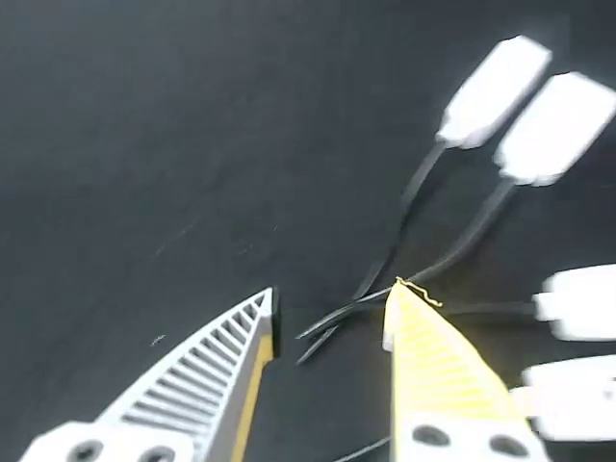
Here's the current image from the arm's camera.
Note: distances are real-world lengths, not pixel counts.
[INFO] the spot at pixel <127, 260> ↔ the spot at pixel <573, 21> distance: 0.282 m
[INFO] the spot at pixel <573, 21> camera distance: 0.245 m
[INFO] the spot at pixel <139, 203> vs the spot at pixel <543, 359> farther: The spot at pixel <139, 203>
